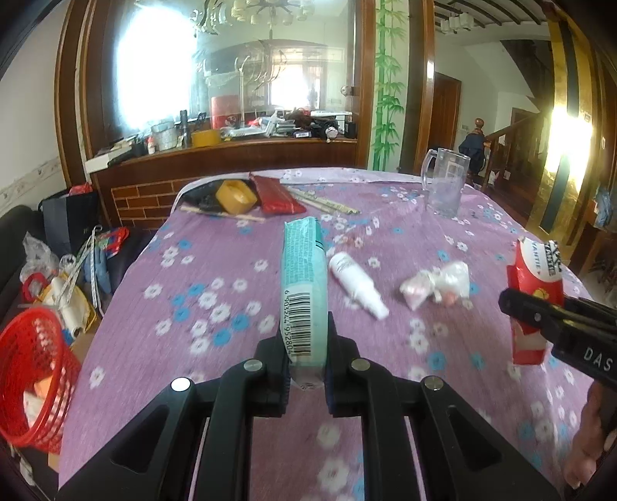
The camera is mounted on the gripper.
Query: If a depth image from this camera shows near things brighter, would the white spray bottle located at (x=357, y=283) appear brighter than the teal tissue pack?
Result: No.
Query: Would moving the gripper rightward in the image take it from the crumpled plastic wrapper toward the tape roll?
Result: No.
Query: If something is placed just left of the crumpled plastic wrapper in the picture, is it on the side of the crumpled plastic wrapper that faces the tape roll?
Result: Yes.
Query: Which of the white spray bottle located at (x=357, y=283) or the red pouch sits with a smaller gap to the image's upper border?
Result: The red pouch.
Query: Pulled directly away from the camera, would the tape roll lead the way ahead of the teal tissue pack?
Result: Yes.
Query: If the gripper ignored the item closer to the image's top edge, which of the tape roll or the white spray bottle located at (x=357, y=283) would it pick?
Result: The white spray bottle.
